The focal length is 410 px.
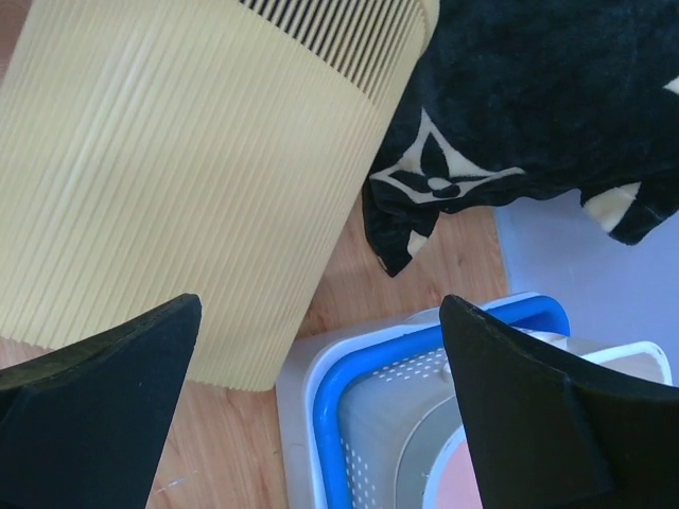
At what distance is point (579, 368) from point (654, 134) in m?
0.383

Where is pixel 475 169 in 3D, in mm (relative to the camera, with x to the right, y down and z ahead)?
(143, -84, 421)

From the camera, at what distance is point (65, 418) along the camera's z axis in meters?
0.077

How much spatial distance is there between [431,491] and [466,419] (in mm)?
126

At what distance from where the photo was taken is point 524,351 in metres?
0.092

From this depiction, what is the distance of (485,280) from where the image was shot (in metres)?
0.625

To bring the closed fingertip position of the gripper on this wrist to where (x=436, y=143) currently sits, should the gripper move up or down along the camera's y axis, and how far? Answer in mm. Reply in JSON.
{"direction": "up", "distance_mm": 133}

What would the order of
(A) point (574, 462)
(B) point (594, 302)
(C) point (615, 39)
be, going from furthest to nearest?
(B) point (594, 302)
(C) point (615, 39)
(A) point (574, 462)

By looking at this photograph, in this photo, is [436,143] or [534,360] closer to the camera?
[534,360]

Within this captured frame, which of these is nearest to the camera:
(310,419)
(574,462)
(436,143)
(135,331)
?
(574,462)

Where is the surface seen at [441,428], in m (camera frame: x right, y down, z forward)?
(0.061, 0.103, 0.238)

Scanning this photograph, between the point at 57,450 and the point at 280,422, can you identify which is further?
the point at 280,422

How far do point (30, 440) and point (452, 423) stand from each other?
217mm

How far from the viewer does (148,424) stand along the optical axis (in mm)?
111

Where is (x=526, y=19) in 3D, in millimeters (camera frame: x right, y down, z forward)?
(167, -204, 359)

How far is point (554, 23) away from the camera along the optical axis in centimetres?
35.3

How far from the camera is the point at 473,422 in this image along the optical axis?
0.385 ft

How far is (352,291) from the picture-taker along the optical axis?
0.509 m

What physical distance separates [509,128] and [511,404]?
0.357m

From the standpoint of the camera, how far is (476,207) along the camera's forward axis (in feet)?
2.036

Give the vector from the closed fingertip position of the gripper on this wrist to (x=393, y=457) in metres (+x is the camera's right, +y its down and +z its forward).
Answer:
(0.042, 0.110, 0.108)

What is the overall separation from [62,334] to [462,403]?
193 millimetres

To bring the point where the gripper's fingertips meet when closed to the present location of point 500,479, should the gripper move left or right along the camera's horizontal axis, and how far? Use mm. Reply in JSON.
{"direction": "right", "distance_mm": 46}

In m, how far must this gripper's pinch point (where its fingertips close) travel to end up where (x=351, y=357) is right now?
0.177

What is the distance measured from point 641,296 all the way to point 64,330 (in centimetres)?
62.0

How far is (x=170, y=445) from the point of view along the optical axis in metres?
0.399

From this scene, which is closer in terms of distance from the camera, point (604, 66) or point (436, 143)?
point (604, 66)
